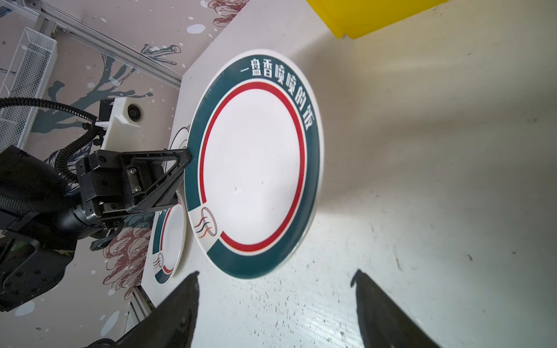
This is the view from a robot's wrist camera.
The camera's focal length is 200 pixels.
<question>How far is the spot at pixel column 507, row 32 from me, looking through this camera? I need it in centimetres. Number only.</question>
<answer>13.9</answer>
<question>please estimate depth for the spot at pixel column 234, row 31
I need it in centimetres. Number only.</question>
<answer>48.4</answer>
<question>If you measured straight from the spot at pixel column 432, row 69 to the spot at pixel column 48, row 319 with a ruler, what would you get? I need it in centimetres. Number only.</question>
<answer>96.2</answer>
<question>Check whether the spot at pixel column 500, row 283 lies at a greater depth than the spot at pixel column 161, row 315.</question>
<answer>yes</answer>
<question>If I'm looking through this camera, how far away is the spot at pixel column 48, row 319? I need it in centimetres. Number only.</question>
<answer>53.7</answer>
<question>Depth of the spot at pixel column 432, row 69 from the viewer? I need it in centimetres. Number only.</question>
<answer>16.7</answer>
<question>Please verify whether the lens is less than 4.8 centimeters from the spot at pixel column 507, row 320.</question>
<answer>no</answer>
